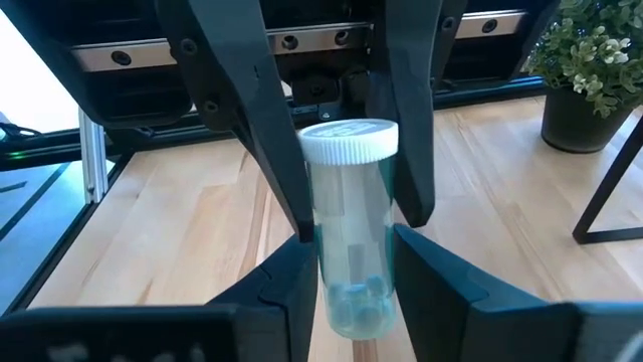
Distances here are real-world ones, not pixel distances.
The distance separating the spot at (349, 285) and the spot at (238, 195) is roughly 31.7 cm.
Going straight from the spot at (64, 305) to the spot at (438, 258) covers 38.0 cm.
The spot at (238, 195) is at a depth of 39.4 cm.
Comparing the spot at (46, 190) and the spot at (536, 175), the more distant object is the spot at (46, 190).
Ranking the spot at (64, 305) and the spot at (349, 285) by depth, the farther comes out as the spot at (64, 305).
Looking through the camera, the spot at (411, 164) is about 8.8 cm away.
